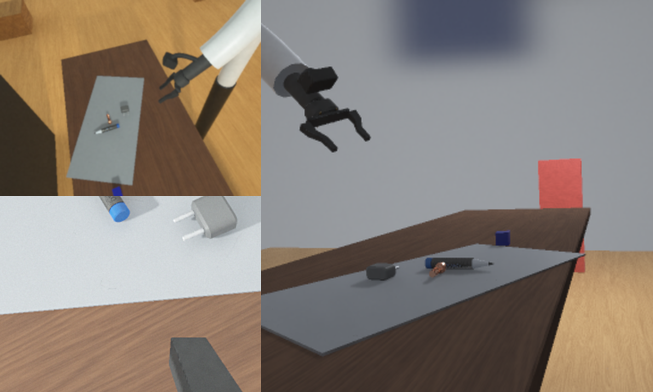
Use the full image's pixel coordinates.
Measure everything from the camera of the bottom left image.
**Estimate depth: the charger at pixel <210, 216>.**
30.5cm

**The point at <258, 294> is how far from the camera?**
30.3cm

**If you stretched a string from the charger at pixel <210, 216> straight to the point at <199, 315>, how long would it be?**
8.1cm

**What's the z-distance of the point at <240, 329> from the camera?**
29.8cm

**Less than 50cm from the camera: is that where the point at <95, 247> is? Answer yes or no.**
yes

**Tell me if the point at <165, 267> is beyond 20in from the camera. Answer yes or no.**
no

